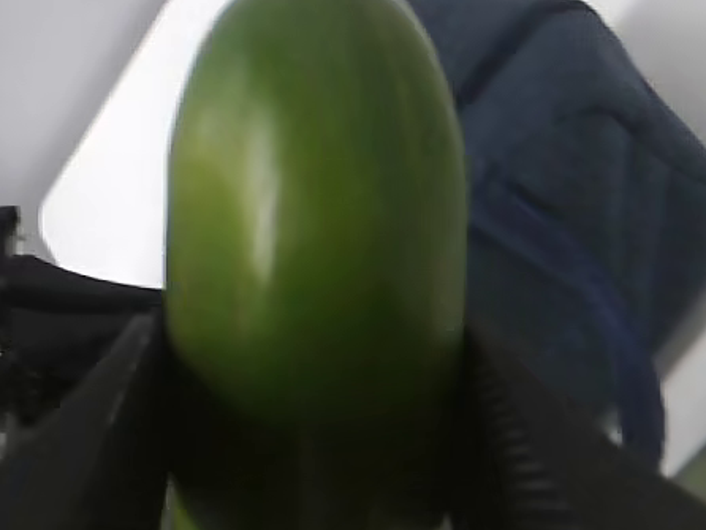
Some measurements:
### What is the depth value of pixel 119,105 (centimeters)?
Somewhere near 72 cm.

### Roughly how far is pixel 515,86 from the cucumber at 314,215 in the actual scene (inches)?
Best guess: 8 in.

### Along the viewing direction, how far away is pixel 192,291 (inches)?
Around 4 in.

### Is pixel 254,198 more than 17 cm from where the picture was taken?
no

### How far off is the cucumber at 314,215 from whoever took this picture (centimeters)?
Depth: 8 cm.

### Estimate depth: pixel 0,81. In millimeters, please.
Roughly 646 mm.

